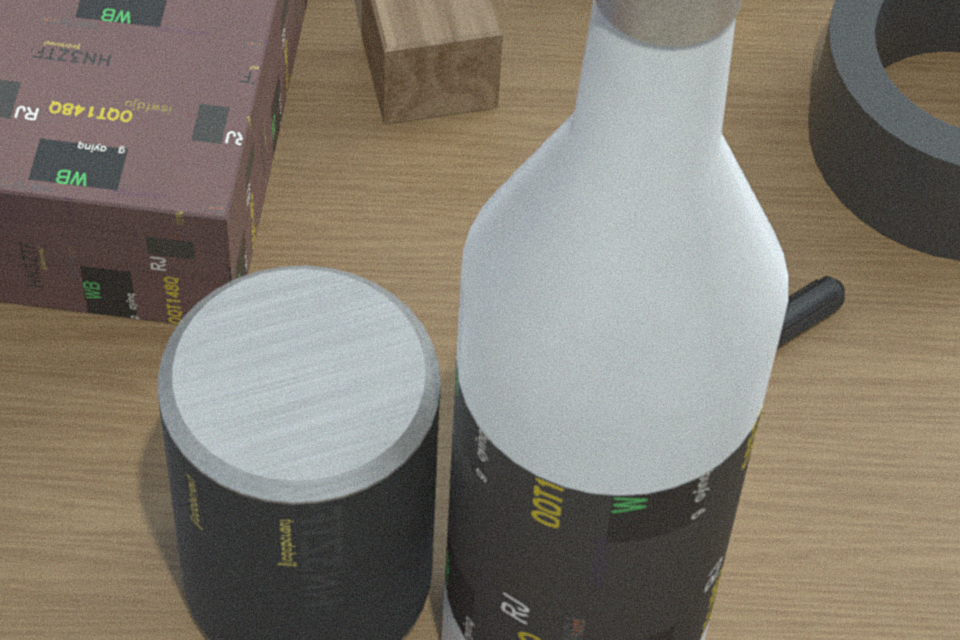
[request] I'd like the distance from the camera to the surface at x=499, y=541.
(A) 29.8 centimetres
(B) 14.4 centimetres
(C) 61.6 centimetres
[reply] C
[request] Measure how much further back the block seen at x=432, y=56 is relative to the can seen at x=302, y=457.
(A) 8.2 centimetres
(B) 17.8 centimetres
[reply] B
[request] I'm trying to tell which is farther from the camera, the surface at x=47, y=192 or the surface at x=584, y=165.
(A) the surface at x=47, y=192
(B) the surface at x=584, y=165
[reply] A
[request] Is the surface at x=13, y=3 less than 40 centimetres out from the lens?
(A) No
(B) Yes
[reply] A
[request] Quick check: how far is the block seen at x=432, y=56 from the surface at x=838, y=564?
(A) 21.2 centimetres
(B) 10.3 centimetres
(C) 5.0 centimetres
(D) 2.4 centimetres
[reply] A
